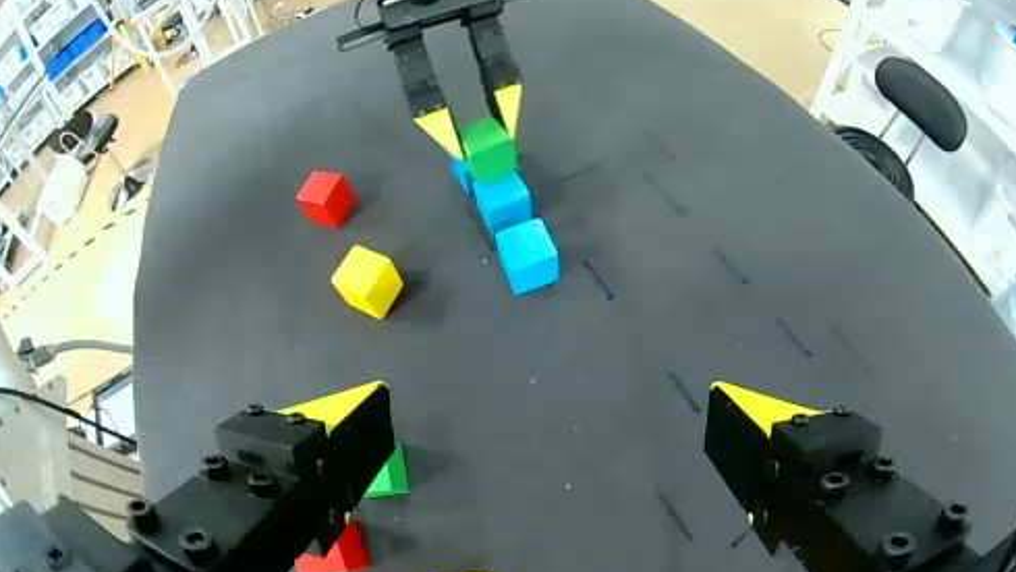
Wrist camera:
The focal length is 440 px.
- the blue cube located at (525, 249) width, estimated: 3.3 cm
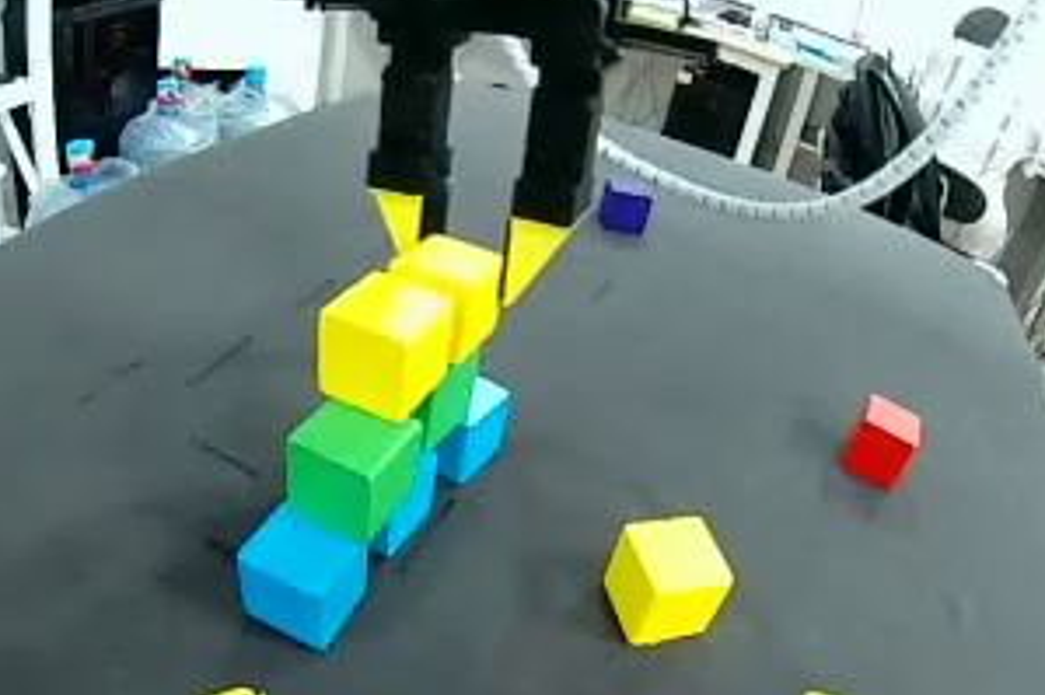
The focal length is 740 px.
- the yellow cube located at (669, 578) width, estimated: 4.2 cm
